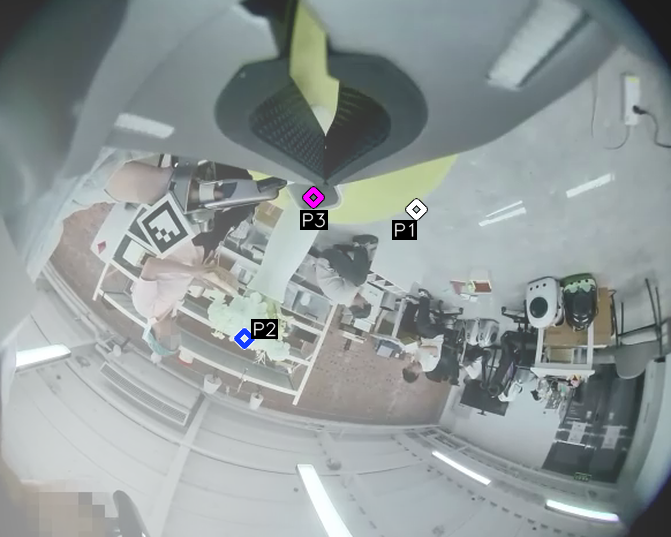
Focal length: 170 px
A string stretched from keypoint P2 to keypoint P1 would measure 1.2m.
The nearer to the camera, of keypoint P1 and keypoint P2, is keypoint P2.
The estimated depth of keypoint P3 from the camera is 0.3m.
